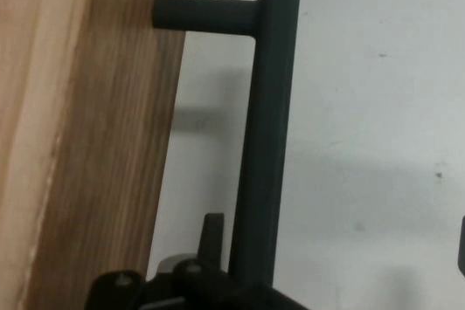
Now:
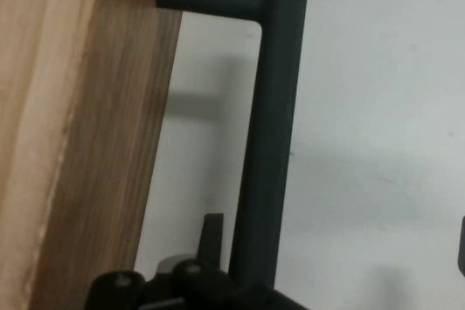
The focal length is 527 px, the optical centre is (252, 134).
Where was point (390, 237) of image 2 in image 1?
out of view
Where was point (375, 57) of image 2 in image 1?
out of view
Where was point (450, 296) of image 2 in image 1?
out of view
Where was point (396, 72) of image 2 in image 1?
out of view
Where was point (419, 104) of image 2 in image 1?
out of view
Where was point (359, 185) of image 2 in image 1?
out of view
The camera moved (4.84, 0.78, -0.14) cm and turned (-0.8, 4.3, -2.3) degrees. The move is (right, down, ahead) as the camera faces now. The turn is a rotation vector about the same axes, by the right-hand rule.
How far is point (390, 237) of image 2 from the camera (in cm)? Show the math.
Same point in image 1: out of view, so can't triangulate
Depth ≈ 24.9 cm
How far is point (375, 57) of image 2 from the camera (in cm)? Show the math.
Same point in image 1: out of view, so can't triangulate
Depth ≈ 27.5 cm
